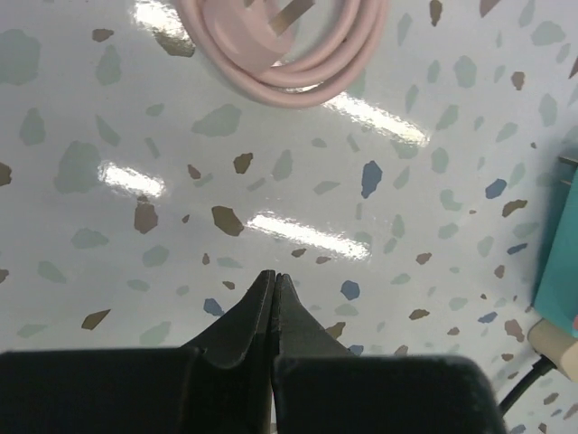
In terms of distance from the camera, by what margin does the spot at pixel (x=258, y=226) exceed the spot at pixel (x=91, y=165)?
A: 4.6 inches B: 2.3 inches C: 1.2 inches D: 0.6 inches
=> C
